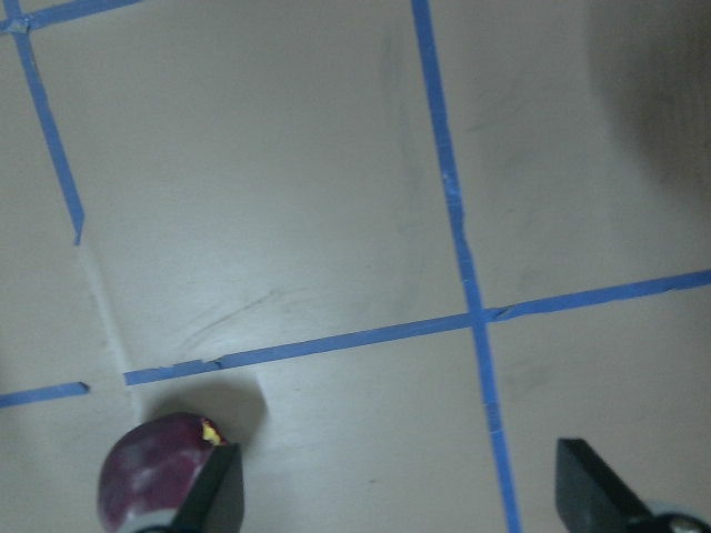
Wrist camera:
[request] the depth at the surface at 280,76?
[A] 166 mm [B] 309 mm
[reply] [B] 309 mm
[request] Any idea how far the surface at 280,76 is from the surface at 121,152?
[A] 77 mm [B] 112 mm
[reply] [B] 112 mm
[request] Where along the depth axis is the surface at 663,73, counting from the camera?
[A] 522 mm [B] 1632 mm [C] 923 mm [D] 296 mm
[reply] [D] 296 mm
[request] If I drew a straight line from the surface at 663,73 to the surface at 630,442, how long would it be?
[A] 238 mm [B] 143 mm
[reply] [A] 238 mm
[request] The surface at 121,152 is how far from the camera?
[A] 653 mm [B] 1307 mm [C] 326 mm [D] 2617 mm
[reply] [C] 326 mm
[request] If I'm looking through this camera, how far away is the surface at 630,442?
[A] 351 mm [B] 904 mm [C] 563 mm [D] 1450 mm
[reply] [A] 351 mm
